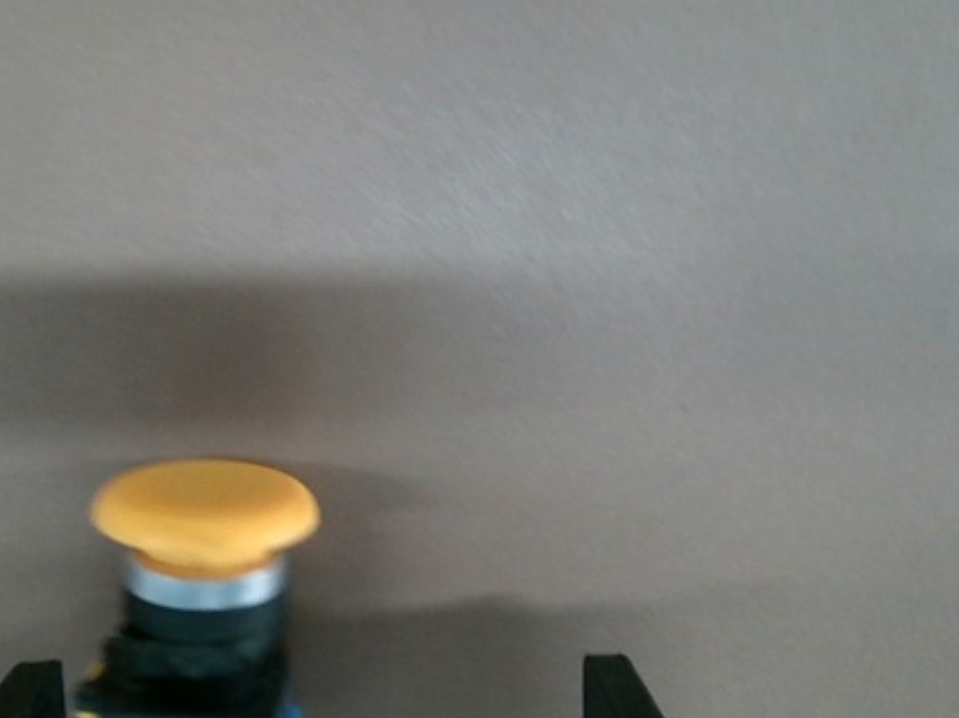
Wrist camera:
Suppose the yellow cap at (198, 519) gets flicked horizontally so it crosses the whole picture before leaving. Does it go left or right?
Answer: Right
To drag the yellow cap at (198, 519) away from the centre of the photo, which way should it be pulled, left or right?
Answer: Left
